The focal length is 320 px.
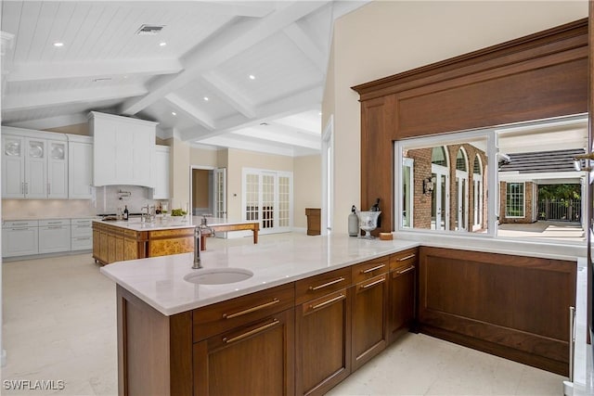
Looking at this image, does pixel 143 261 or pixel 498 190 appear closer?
pixel 143 261

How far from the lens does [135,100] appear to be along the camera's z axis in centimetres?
689

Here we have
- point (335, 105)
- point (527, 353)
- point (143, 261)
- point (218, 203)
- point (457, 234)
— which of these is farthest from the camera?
point (218, 203)

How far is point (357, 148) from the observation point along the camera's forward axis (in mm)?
3576

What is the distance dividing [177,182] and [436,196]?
22.7 ft

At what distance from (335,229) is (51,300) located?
3.66m

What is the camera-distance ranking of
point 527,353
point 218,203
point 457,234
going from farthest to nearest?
point 218,203 → point 457,234 → point 527,353

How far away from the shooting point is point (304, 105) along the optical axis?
6152mm

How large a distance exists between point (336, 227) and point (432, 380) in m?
1.93

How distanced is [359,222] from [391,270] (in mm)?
808

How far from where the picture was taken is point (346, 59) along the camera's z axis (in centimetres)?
366

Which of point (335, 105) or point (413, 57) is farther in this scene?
point (335, 105)

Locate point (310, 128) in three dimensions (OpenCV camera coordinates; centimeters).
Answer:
(38, -194, 882)

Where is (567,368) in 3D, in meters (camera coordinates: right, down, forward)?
(1.95, 1.23, 2.28)

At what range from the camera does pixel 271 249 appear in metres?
2.52

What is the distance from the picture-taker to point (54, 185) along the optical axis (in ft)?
22.5

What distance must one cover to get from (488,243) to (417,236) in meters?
0.61

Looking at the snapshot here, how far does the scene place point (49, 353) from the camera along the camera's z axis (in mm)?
2633

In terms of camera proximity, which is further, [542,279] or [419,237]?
[419,237]

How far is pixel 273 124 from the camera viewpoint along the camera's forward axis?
8438mm

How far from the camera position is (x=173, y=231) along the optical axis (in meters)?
4.82

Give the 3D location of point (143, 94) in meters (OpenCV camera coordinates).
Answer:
(-3.16, -2.14, 6.51)

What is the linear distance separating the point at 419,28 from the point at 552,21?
1.06m
